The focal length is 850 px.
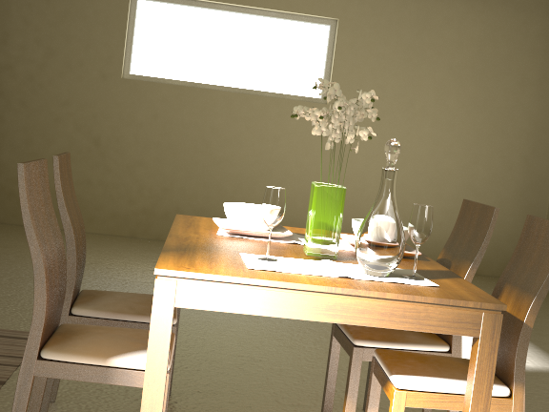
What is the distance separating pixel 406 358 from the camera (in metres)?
2.90

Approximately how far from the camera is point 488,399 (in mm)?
2424

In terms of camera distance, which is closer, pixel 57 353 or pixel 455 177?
pixel 57 353

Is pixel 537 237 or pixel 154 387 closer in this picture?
pixel 154 387

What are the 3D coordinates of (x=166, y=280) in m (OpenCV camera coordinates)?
(-0.30, 0.20, 2.32)

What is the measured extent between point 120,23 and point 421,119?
310cm

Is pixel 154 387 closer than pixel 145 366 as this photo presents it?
Yes

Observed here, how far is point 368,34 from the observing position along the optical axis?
8318mm

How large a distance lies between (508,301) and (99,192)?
19.6 feet

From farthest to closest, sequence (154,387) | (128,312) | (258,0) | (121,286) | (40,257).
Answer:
(258,0) > (121,286) > (128,312) > (40,257) > (154,387)

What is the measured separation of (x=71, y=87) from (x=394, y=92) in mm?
3153

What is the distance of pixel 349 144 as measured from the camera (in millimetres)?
8406

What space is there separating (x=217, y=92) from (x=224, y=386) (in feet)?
15.6

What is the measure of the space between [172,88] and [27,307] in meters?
3.69

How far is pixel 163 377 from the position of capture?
7.71ft

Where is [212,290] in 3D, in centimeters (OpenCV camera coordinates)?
(-17, 23, 234)

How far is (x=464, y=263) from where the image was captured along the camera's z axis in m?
3.27

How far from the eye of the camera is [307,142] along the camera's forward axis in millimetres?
8376

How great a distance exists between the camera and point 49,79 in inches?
321

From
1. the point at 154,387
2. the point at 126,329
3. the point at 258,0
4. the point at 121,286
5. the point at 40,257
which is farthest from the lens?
the point at 258,0

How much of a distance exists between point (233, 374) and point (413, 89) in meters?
4.95

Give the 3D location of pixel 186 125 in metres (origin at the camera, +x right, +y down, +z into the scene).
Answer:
(-0.86, -0.79, 8.27)

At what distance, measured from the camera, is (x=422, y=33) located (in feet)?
27.4
